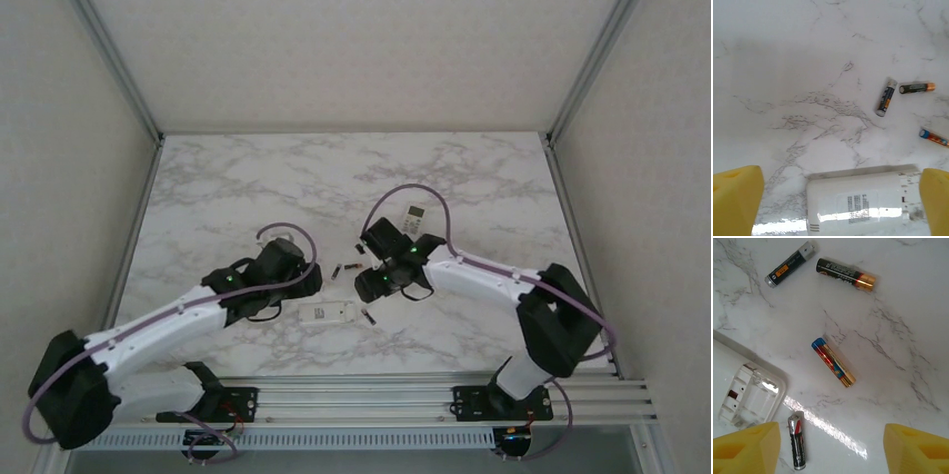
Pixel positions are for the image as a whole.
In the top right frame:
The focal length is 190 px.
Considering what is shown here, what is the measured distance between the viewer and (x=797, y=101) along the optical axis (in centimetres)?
19.2

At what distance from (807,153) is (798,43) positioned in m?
0.11

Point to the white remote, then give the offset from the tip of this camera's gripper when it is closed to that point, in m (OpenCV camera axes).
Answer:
(855,201), offset (0.018, 0.049, 0.084)

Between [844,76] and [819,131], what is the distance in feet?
0.21

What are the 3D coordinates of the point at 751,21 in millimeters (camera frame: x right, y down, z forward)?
(-76, -93, 187)

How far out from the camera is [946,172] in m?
0.08

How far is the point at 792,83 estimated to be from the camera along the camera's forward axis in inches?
7.56

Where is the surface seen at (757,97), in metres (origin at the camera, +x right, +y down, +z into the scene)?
(-0.069, -0.019, 0.184)

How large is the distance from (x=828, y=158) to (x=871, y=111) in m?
0.07

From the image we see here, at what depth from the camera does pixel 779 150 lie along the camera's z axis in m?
0.18

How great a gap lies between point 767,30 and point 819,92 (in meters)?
0.08

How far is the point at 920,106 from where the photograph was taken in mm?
224

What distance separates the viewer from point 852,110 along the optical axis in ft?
0.67

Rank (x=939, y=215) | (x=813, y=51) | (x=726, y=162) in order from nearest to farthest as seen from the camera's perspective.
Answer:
(x=939, y=215), (x=726, y=162), (x=813, y=51)

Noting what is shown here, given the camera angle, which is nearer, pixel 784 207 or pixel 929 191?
pixel 929 191

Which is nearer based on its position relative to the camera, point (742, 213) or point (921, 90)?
point (742, 213)

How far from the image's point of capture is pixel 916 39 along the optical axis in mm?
229

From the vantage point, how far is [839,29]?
0.21 m
